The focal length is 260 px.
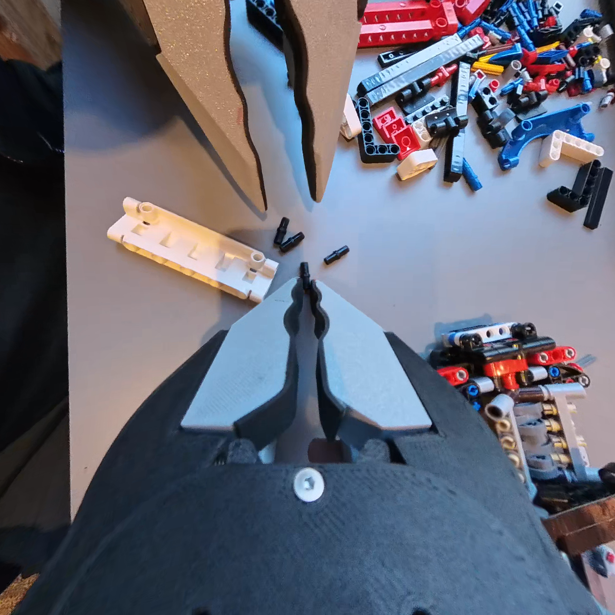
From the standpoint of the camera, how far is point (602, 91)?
0.195 metres

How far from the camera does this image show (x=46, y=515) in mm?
200

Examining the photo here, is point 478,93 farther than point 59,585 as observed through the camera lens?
Yes

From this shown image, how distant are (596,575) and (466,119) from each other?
275mm

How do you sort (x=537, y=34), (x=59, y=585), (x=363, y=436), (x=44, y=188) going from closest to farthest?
1. (x=59, y=585)
2. (x=363, y=436)
3. (x=44, y=188)
4. (x=537, y=34)

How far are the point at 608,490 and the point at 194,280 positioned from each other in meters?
0.216

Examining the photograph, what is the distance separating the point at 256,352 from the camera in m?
0.086

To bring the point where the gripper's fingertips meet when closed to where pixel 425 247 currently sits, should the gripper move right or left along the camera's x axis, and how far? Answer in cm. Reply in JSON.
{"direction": "right", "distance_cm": 7.7}

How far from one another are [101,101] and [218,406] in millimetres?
197

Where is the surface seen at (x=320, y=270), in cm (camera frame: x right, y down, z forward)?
(0.8, -2.3, 15.7)

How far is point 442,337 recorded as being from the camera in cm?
15.3

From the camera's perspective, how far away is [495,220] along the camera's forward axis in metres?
0.174

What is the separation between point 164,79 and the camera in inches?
6.25

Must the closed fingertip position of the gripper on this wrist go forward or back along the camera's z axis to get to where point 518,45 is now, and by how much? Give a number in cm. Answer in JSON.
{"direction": "forward", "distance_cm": 2.6}

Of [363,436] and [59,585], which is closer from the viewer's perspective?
[59,585]

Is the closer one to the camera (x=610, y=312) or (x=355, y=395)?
(x=355, y=395)

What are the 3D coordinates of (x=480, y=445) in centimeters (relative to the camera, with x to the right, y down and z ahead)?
(4.1, 3.2, 6.1)

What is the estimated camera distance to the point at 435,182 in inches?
6.78

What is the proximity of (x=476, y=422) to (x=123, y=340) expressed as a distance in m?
0.161

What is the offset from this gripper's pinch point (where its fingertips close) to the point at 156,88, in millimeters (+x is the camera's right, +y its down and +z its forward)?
(-92, -120, 5)

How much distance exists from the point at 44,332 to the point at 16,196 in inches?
3.16

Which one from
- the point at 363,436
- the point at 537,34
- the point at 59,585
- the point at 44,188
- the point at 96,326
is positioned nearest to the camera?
the point at 59,585

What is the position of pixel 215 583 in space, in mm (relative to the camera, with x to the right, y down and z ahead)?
(-14, 41, 39)

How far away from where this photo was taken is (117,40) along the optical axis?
15.8 cm

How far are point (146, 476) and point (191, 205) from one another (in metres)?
0.141

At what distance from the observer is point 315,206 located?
16.1 centimetres

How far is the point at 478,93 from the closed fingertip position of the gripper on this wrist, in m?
0.175
